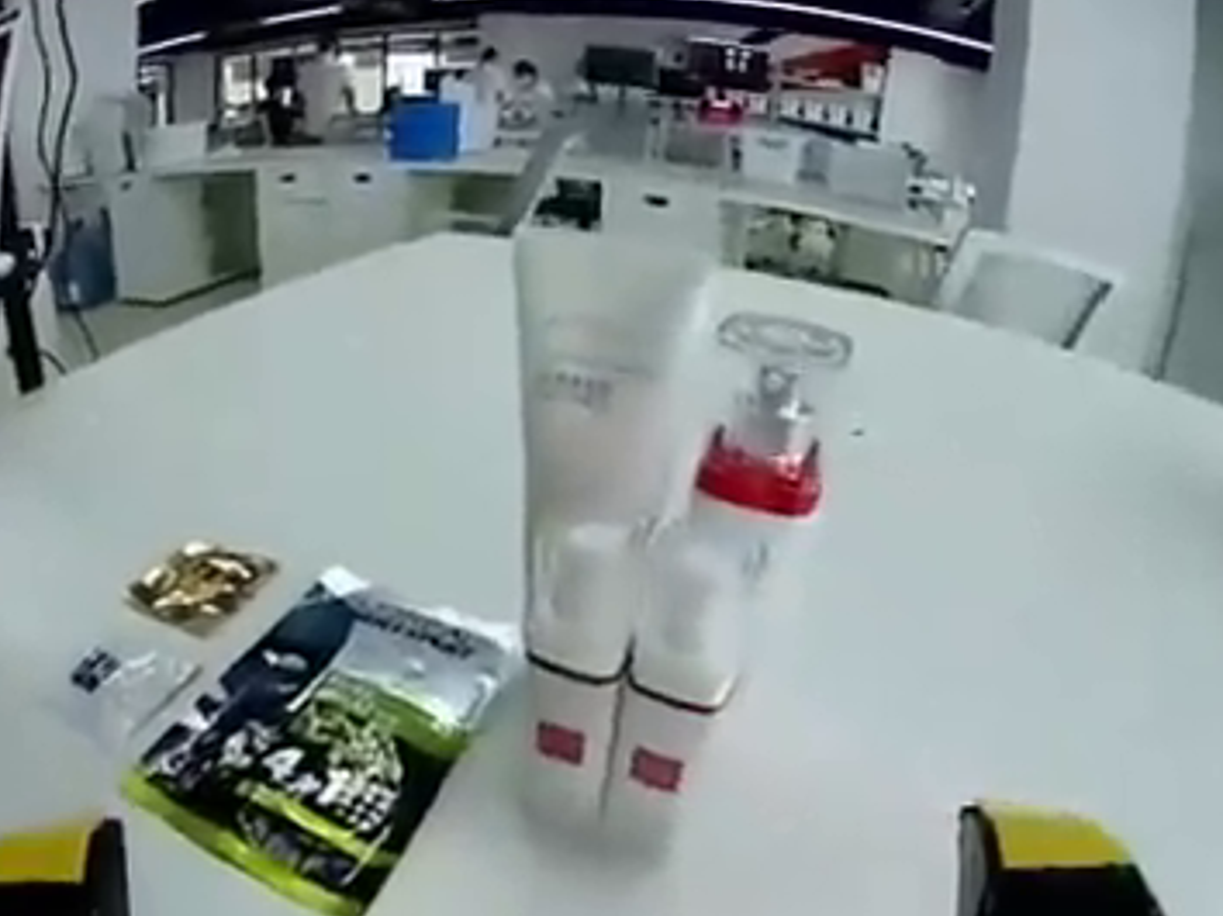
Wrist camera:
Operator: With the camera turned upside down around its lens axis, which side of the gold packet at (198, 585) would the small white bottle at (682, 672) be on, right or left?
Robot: left
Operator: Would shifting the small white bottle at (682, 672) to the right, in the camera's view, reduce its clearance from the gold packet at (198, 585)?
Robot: no
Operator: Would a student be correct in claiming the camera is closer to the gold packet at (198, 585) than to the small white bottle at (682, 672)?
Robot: no
